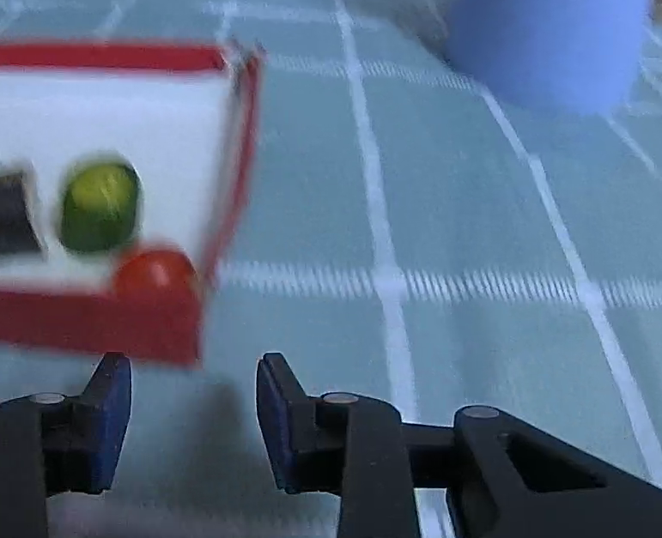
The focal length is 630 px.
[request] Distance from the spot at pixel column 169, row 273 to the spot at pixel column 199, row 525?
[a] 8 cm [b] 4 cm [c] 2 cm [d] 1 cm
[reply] a
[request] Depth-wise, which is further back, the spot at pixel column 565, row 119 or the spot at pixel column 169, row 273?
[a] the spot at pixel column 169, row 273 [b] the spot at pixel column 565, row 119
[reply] b
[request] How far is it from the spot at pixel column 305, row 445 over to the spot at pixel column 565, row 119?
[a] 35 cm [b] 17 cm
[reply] a
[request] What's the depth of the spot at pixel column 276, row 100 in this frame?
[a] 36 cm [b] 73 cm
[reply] a
